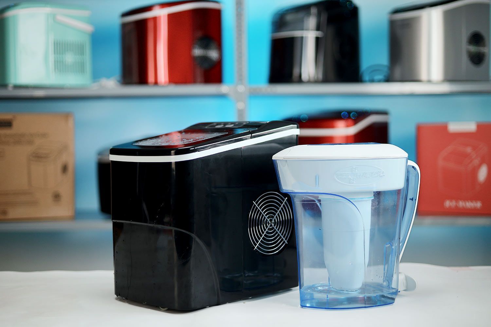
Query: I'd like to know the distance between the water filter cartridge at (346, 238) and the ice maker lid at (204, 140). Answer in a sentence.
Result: It comes to 27 cm.
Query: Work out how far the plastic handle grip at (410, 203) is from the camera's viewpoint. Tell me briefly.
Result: About 127 cm from the camera.
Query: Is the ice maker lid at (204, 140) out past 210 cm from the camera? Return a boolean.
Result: false
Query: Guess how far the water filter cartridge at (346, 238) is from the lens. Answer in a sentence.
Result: I'd say 120 cm.
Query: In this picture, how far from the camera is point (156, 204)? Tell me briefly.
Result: Somewhere near 122 cm.
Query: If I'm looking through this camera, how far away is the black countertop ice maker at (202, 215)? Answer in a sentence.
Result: It's roughly 122 cm from the lens.
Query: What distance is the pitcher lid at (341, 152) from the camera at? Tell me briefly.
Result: Somewhere near 118 cm.
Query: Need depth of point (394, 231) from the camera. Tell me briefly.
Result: 123 cm from the camera.
